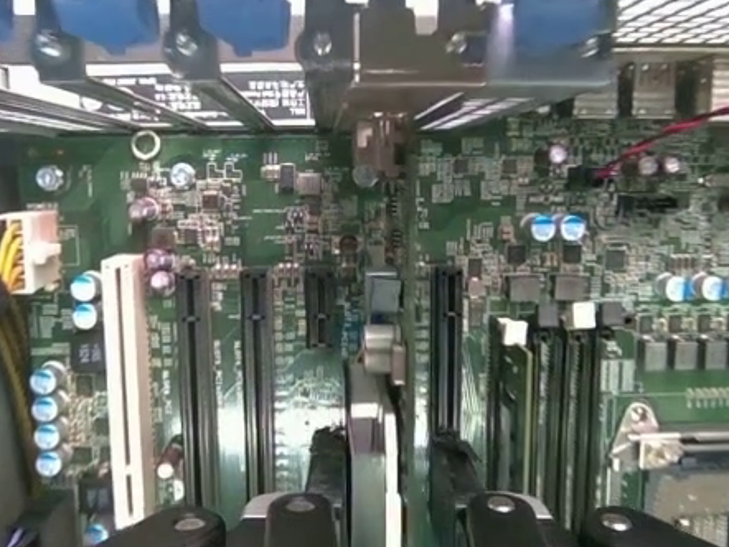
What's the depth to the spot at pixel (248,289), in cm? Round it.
21cm

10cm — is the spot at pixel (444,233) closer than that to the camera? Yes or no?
no

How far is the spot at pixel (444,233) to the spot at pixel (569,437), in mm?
82mm

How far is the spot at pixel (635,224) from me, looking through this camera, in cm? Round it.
22cm

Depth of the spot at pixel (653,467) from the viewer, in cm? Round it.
22cm

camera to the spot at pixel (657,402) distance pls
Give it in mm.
224mm

